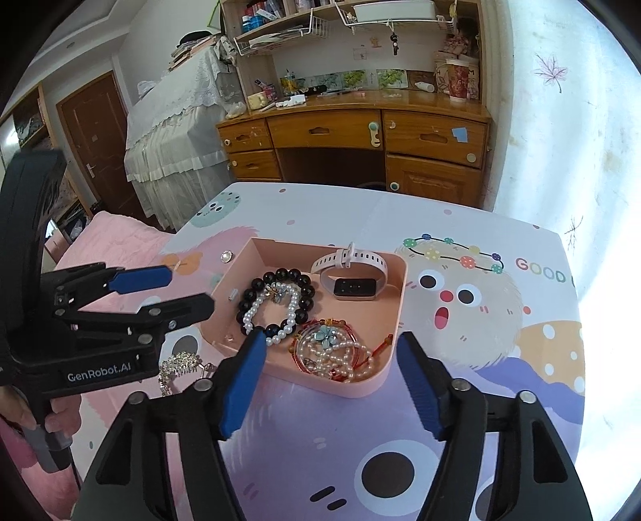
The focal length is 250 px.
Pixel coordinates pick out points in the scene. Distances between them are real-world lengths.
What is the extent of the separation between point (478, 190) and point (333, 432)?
2.711ft

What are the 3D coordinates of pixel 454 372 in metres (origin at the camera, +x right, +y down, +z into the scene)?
(0.108, 0.085, 0.184)

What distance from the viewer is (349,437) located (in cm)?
16.6

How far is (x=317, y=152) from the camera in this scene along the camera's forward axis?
1121 mm

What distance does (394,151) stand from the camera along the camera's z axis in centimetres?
73.9

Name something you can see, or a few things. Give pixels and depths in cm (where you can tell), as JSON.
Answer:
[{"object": "black bead bracelet", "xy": [248, 299]}, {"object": "pearl bracelet", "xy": [294, 304]}, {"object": "white watch", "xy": [352, 260], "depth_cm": 21.4}, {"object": "small pearl brooch", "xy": [227, 256], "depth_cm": 33.6}, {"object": "pink tray", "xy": [400, 296]}]

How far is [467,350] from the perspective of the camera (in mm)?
195

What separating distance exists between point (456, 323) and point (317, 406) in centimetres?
15.1

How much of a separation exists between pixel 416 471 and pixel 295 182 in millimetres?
1199

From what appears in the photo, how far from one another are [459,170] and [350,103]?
16.73 inches

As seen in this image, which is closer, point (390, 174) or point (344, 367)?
point (344, 367)

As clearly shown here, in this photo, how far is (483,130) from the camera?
53.1 centimetres

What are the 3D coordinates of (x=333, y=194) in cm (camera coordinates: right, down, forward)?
(0.3, -13.7, 40.0)

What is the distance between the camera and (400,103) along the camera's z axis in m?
0.613

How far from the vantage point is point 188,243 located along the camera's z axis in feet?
1.265

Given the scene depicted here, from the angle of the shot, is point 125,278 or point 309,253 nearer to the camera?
point 125,278

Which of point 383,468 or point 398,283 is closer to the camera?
point 383,468

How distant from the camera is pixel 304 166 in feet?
3.705
